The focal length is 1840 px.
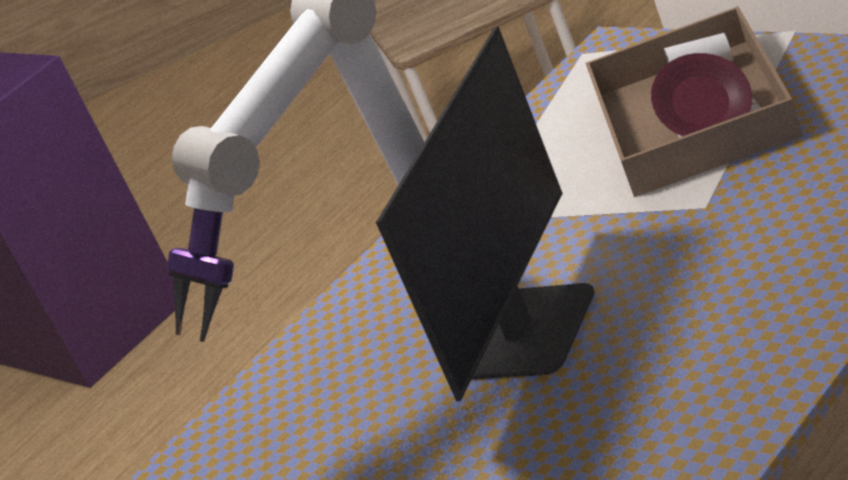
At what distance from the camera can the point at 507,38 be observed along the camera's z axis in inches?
209.33

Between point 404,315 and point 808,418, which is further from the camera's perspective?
point 404,315

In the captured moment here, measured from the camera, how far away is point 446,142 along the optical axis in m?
2.69

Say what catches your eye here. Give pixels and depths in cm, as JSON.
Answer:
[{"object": "plate", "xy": [699, 92], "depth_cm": 320.6}]

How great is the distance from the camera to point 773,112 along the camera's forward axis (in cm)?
305.2

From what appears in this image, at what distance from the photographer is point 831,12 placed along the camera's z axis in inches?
140.73

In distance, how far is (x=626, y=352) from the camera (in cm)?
275.7

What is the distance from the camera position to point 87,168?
14.587 feet

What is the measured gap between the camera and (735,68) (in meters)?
3.20

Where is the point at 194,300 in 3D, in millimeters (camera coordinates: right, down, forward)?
(-588, 155, 4701)

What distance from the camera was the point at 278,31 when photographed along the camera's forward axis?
5.99 meters

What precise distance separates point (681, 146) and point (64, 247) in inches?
74.03

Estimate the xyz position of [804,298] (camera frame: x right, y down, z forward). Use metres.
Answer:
(0.562, 0.086, 2.709)

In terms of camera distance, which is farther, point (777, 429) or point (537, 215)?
point (537, 215)

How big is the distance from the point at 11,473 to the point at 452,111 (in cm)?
204.4

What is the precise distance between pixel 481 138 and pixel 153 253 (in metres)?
1.99

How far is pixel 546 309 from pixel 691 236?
26.6 cm

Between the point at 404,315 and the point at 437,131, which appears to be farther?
the point at 404,315
